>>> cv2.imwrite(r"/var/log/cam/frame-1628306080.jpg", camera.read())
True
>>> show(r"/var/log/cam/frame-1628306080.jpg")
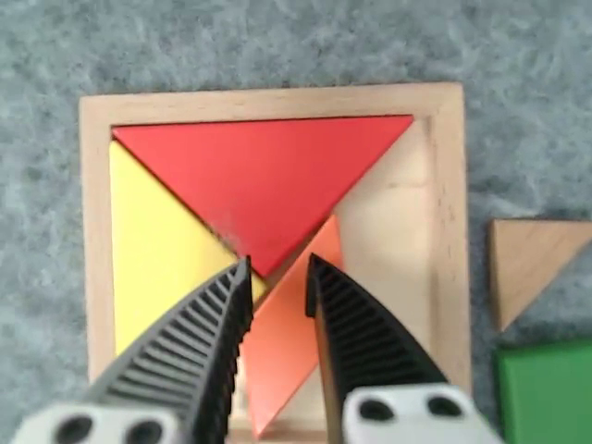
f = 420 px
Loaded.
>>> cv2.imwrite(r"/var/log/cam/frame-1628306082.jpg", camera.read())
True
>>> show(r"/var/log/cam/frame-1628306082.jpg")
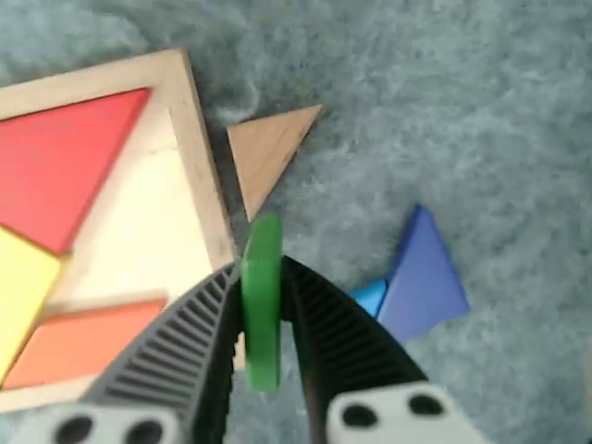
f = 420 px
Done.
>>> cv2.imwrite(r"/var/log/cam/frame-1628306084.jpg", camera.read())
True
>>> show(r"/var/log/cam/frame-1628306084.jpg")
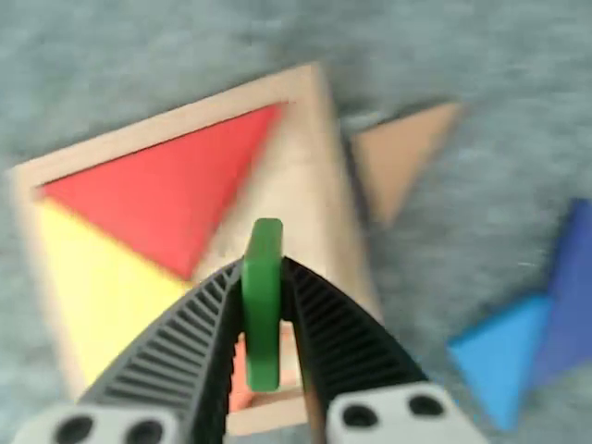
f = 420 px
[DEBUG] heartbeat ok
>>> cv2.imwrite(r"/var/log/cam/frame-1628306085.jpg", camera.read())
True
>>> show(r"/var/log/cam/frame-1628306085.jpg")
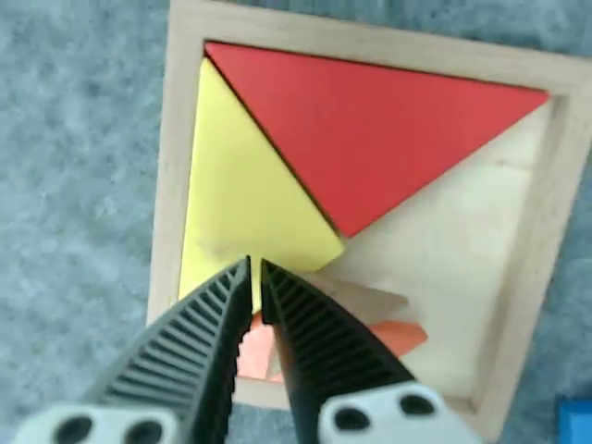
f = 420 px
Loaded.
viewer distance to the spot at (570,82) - 4.6in
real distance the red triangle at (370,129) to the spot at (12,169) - 4.5in
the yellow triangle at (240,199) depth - 4.9in
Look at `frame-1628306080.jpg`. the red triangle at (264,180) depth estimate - 5.2in
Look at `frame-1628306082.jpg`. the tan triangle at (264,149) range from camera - 5.8in
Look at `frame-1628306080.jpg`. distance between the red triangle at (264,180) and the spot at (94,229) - 2.3in
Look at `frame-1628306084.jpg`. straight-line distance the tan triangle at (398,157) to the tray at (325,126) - 1.1in
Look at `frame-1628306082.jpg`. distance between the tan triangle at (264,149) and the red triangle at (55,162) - 2.9in
